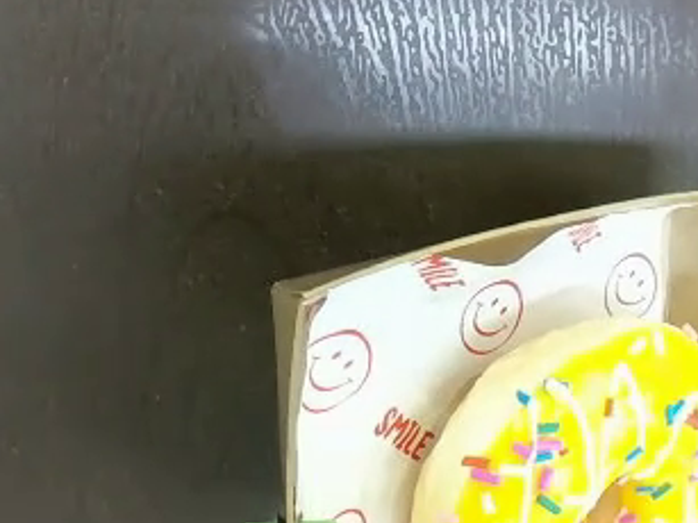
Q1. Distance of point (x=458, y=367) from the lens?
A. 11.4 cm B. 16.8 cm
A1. B. 16.8 cm

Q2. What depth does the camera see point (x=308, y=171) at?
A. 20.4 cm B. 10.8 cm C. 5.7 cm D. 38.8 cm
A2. A. 20.4 cm

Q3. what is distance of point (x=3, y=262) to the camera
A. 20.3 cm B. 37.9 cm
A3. A. 20.3 cm

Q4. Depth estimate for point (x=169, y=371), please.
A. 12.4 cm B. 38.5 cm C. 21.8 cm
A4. C. 21.8 cm

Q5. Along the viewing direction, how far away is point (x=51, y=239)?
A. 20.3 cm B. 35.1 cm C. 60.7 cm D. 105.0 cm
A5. A. 20.3 cm

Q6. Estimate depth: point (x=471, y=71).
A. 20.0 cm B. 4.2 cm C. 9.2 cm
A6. A. 20.0 cm

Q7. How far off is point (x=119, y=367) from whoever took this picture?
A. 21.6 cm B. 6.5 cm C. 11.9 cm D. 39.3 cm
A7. A. 21.6 cm

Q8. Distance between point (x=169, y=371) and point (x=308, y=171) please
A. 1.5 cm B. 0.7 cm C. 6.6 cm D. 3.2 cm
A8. C. 6.6 cm

